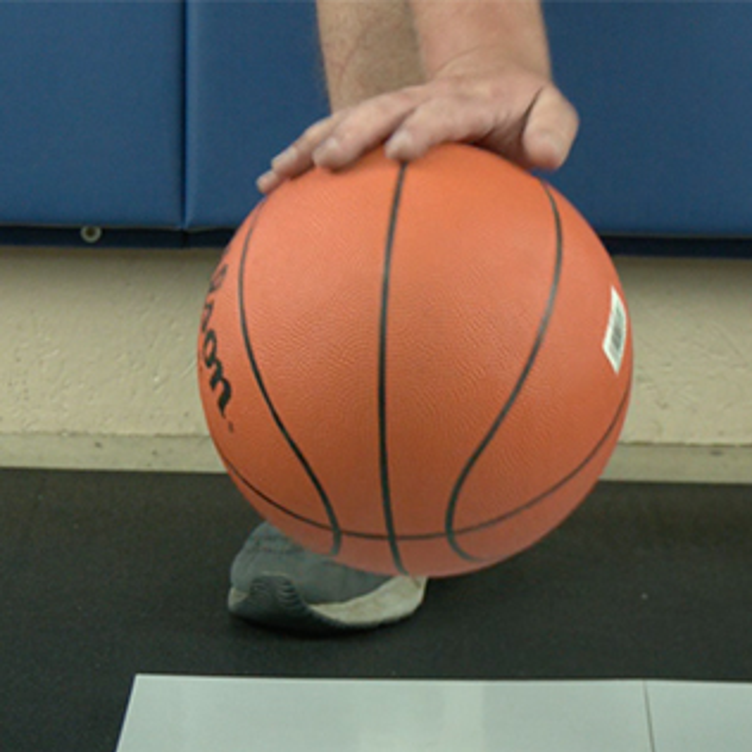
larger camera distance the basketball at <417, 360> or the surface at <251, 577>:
surface at <251, 577>
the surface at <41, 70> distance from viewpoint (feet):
6.0
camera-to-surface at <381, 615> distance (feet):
5.6
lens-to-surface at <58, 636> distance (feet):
5.5
